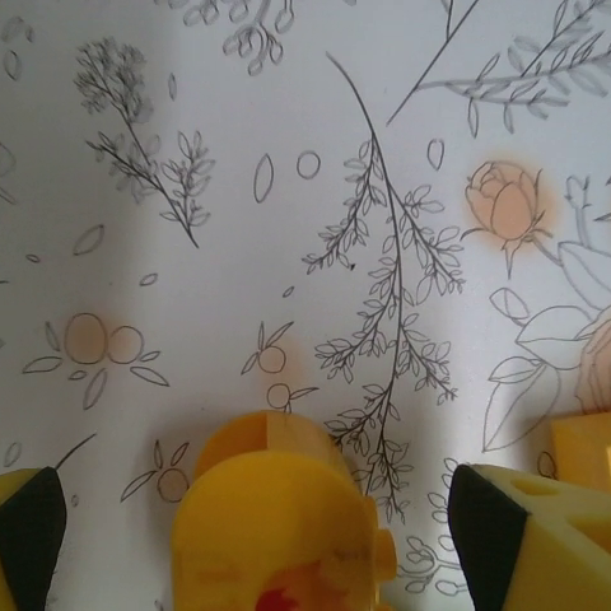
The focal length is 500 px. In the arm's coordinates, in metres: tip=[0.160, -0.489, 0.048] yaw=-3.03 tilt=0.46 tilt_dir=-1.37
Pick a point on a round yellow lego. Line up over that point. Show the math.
Round yellow lego: at (273, 490)
Going straight down, the gripper lands at: (254, 487)
Offset right in the image ≈ 0.003 m
Offset up in the image ≈ 0.001 m
Image right, in the arm's axes = (cos(yaw), sin(yaw)) = (cos(-3.03), sin(-3.03)) = (-0.994, -0.111)
Image up, in the arm's axes = (-sin(yaw), cos(yaw)) = (0.111, -0.994)
Move = offset right × image right + offset up × image up = 0.003 × (-0.994, -0.111) + 0.001 × (0.111, -0.994) = (-0.003, -0.001) m
Goal = tip + move = (0.160, -0.489) + (-0.003, -0.001) = (0.157, -0.490) m
Distance to move = √((-0.003)² + (-0.001)²) = 0.003 m
Lined up already (within 0.02 m)? 0.003 < 0.02, so yes
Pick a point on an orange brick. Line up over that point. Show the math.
Orange brick: at (603, 449)
Going straight down, the gripper lands at: (254, 487)
Offset right in the image ≈ 0.070 m
Offset up in the image ≈ 0.003 m
Image right, in the arm's axes = (cos(yaw), sin(yaw)) = (cos(-3.03), sin(-3.03)) = (-0.994, -0.111)
Image up, in the arm's axes = (-sin(yaw), cos(yaw)) = (0.111, -0.994)
Move = offset right × image right + offset up × image up = 0.070 × (-0.994, -0.111) + 0.003 × (0.111, -0.994) = (-0.069, -0.011) m
Goal = tip + move = (0.160, -0.489) + (-0.069, -0.011) = (0.091, -0.500) m
Distance to move = √((-0.069)² + (-0.011)²) = 0.070 m
Lined up already (within 0.02 m)? 0.070 ≥ 0.02, so no
